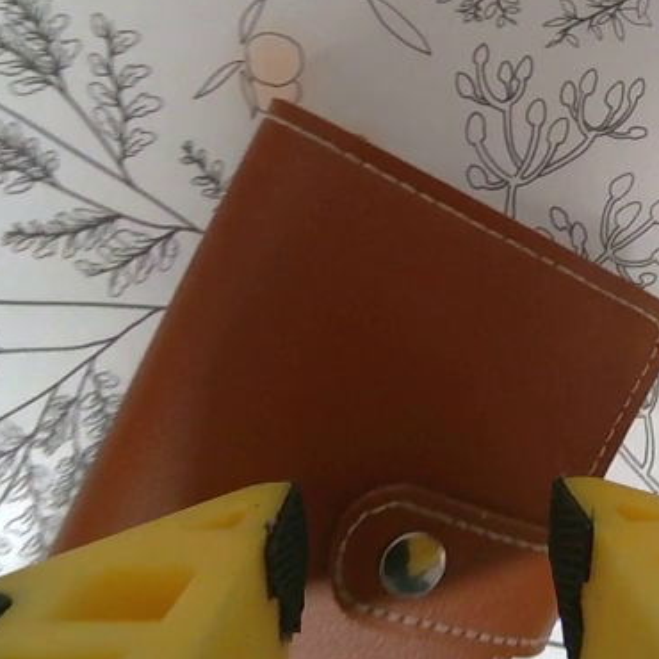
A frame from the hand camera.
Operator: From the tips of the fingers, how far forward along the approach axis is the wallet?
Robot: about 1.4 centimeters
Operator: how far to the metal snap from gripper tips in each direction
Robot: left: 0.3 centimeters / down: 1.3 centimeters / forward: 0.2 centimeters
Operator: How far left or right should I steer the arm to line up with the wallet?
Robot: left: 0.7 centimeters
